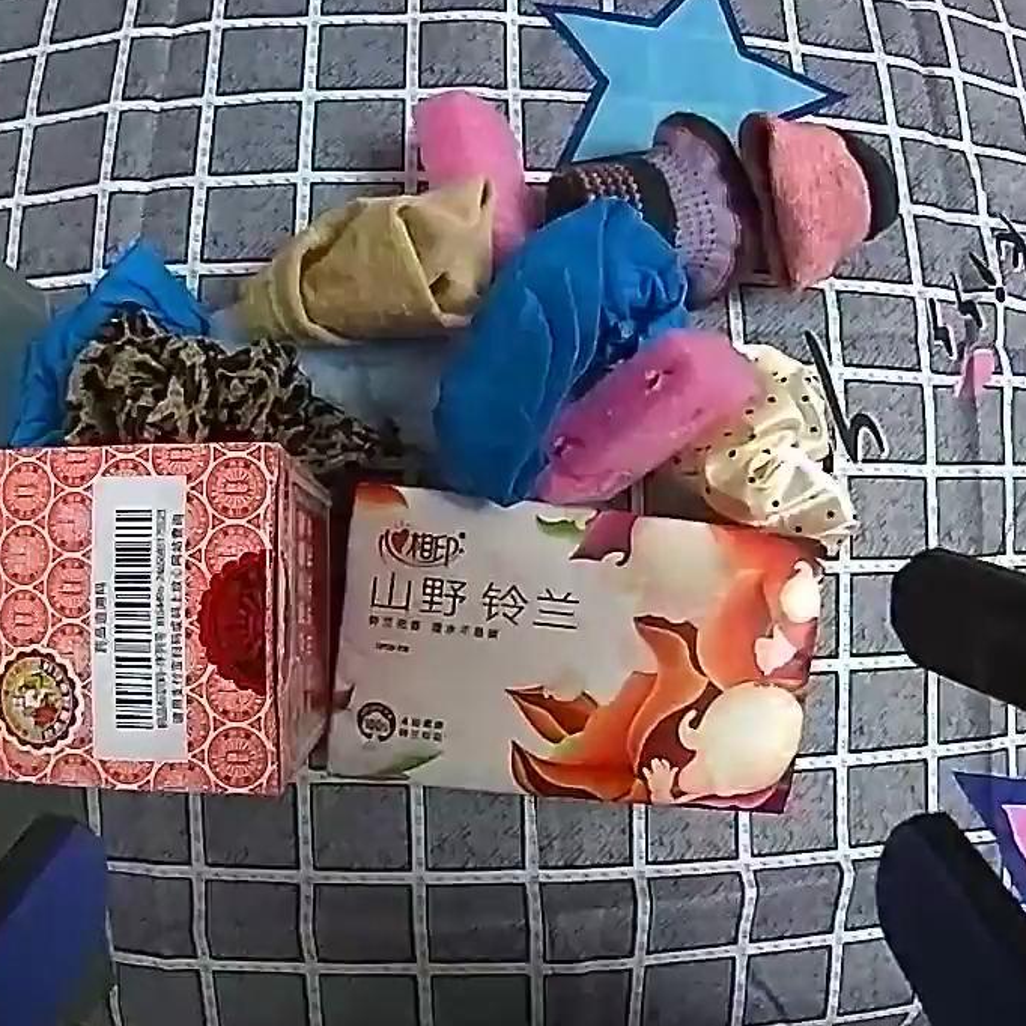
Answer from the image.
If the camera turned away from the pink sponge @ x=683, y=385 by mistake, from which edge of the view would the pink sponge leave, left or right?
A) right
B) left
A
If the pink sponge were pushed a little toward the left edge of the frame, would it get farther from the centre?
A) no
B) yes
A
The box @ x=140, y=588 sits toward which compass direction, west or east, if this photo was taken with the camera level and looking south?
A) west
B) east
B
